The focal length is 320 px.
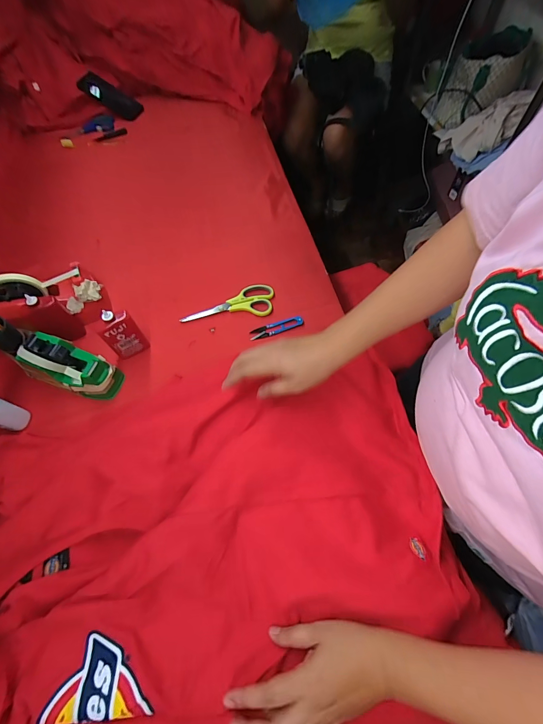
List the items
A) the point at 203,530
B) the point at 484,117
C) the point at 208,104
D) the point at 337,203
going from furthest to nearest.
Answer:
the point at 337,203
the point at 484,117
the point at 208,104
the point at 203,530

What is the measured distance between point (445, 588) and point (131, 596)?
38.2 centimetres

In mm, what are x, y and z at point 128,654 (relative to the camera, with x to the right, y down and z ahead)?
(-169, 347, 377)

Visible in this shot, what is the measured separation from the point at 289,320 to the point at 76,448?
0.42 m

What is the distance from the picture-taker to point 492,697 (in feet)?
0.90

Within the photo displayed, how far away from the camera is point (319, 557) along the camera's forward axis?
1.315ft

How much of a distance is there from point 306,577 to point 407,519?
0.514 ft

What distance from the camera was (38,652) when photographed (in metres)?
0.37

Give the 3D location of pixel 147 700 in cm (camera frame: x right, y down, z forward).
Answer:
(-13.9, 37.8, 35.5)

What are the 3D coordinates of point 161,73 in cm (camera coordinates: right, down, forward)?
(-31.4, -82.7, 91.0)

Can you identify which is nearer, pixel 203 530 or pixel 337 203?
pixel 203 530

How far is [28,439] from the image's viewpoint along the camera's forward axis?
0.50 meters

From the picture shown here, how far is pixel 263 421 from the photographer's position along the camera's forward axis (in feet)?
1.60

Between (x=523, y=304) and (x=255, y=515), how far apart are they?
14.94 inches

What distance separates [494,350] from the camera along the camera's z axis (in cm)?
23.5

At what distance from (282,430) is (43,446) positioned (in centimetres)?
37.2

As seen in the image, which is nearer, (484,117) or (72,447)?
(72,447)

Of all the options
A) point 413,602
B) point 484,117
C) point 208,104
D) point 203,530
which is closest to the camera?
point 413,602

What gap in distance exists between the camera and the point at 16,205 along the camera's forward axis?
32.33 inches

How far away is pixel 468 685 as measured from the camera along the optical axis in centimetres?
28.6

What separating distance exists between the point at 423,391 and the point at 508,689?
0.28 m

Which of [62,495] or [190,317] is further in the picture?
[190,317]

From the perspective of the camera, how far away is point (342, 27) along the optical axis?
39.72 inches
